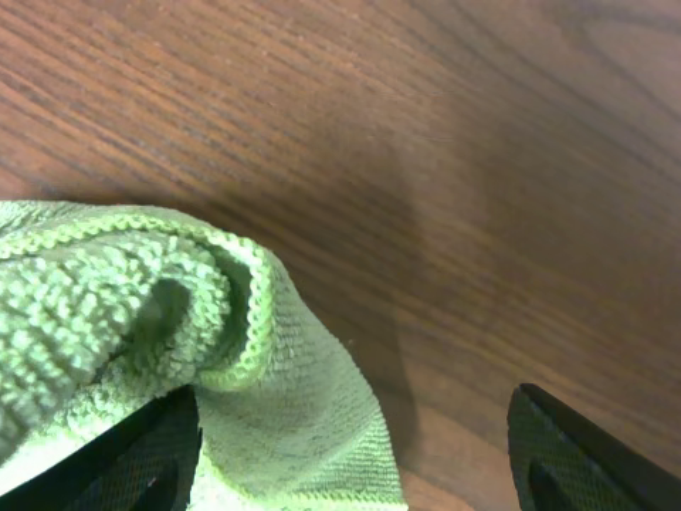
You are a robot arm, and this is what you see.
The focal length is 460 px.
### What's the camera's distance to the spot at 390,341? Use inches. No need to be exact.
7 inches

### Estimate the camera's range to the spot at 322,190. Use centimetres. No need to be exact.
19 centimetres

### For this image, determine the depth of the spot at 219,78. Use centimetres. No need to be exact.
18 centimetres

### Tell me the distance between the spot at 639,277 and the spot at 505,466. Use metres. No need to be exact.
0.11 metres

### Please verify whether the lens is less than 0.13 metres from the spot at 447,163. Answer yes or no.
No

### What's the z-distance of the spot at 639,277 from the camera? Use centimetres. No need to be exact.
21 centimetres

